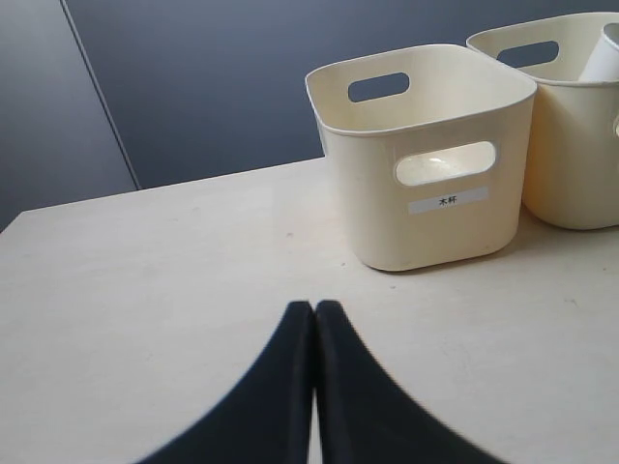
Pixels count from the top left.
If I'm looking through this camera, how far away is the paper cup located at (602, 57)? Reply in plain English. From the viewpoint of this photo, the paper cup located at (602, 57) is 46.4 cm away.
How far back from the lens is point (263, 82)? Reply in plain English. The range from the camera to point (263, 82) is 101.9 cm.
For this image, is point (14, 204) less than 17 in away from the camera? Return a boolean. false
